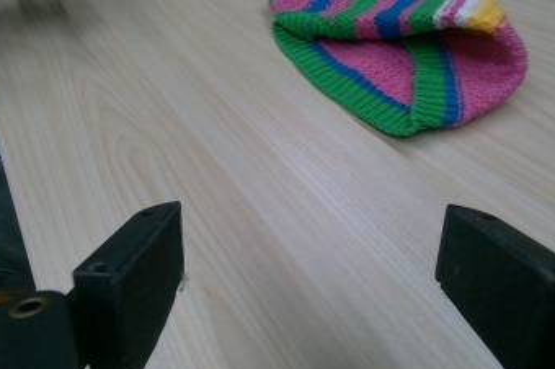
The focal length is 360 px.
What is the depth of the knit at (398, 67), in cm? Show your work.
True size ~ 12.3 cm
Endpoints: (299, 67), (526, 67)
Size in pixels = 526 - 299 = 227 px
Depth = focal length * true size / size in pixels = 360 * 12.3 / 227 = 19.5 cm
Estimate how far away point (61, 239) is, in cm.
18.2
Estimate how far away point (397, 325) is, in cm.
13.6
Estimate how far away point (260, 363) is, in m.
0.135
